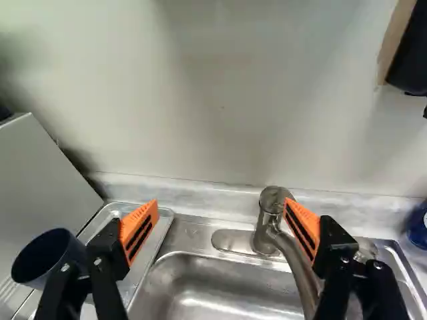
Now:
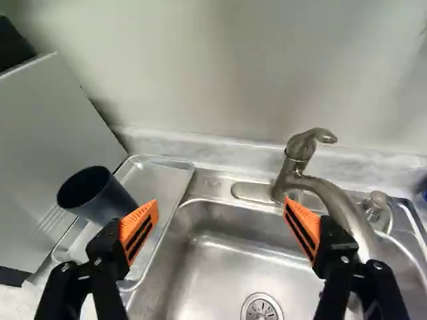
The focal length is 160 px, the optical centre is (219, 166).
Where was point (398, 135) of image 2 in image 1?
[371, 178]
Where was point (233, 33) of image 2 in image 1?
[201, 95]
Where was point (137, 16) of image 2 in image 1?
[111, 80]
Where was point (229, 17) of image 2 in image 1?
[195, 82]
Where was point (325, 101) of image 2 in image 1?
[295, 150]
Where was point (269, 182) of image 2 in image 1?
[251, 228]
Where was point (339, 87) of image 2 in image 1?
[306, 138]
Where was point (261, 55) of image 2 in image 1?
[228, 112]
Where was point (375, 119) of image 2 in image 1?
[345, 165]
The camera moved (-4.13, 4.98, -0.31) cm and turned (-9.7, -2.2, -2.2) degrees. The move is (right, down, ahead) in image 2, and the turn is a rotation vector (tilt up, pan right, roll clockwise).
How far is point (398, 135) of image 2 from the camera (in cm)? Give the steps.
Match in image 1: (371, 178)
Lens distortion: too large to triangulate
Estimated depth ≈ 33.2 cm
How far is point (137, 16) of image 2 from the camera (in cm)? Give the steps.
Match in image 1: (111, 80)
Lens distortion: small
Corrected for the turn = (111, 80) rotated by (9.7, 2.2, 2.2) degrees = (112, 40)
Parallax in x = 112 − 137 = -25 px
Pixels from centre = 112 − 219 = -107 px
Depth = (focal length × move right − pixels from centre × move ahead) ÷ parallax = (160 × (-4.13) − (-107) × (-0.31)) ÷ (-25) = (-660.8 − 33.17) ÷ (-25) = -693.97 ÷ (-25) = 27.8 cm
